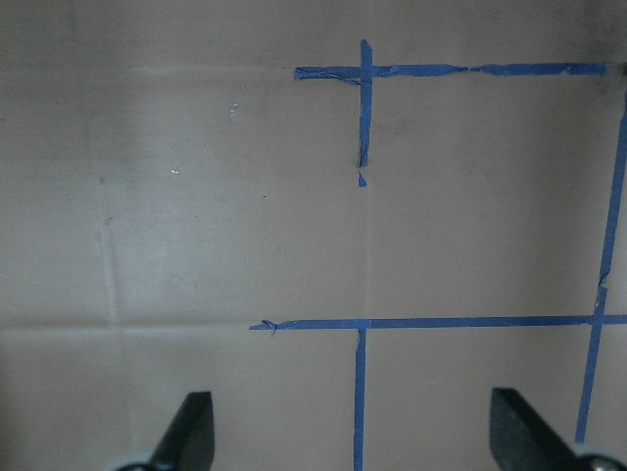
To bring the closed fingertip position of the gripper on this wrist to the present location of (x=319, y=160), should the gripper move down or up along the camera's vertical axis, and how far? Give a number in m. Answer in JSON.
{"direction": "up", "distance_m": 0.127}

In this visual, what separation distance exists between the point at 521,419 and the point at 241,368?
0.38 m

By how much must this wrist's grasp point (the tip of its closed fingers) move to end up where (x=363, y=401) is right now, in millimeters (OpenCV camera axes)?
(39, 118, 321)

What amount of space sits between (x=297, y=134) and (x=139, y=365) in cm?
28.4

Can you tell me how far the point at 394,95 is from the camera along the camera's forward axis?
407 millimetres

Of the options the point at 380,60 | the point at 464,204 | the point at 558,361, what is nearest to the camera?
the point at 380,60

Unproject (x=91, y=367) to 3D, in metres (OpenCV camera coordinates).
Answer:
(-0.231, 0.136, 0.470)

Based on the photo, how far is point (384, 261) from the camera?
1.456 ft

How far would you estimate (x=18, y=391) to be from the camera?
0.48m

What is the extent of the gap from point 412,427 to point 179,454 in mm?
430

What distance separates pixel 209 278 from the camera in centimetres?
44.7

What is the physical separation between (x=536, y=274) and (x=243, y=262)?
11.31 inches

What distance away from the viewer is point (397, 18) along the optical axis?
392mm

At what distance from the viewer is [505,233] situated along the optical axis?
437mm

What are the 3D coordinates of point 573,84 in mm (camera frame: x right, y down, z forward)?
(230, -134, 406)

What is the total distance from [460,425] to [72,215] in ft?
1.47

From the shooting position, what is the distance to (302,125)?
1.354 ft

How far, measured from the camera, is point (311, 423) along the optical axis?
0.49 metres

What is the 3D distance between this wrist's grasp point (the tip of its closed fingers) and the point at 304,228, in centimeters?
28.4

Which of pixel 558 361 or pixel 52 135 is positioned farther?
pixel 558 361

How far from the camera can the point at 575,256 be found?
1.455 ft

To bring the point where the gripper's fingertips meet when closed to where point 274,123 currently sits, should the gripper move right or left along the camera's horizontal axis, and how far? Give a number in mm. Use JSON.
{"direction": "left", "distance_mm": 49}

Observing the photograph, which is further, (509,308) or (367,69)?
(509,308)

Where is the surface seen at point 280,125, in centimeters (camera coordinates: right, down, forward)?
(-3.2, -10.0, 41.3)

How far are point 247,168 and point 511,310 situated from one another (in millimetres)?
296

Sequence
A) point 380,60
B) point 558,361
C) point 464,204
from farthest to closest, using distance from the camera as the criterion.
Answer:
point 558,361, point 464,204, point 380,60

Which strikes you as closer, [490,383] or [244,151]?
[244,151]
